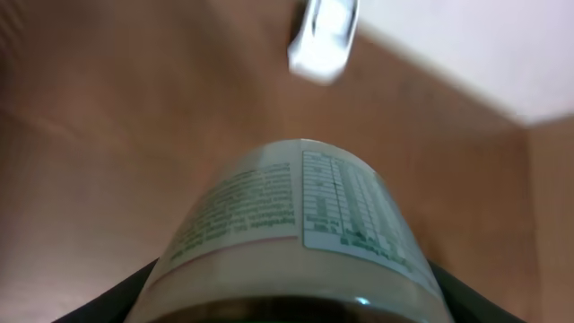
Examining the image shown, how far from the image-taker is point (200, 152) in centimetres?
41.0

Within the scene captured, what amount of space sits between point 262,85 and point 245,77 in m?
0.03

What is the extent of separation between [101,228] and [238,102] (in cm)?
24.8

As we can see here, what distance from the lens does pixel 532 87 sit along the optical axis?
2.237ft

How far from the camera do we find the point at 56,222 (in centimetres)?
31.7

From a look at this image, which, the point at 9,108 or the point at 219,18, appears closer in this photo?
the point at 9,108

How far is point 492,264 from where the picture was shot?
2.336ft

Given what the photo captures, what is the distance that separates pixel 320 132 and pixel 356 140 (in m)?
0.08

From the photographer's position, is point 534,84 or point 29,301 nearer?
point 29,301

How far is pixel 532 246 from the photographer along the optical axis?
814 millimetres

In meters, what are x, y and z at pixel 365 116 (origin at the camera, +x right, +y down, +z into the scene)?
(0.153, -0.092, 0.586)

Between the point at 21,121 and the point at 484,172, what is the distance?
93.8 cm

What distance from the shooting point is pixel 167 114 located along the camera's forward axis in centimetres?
39.8

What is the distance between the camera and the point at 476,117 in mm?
802

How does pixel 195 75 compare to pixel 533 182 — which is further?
pixel 533 182

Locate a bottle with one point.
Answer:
(296, 211)

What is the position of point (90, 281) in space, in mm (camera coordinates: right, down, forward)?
(-223, 133, 323)

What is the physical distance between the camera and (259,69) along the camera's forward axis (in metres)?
0.48
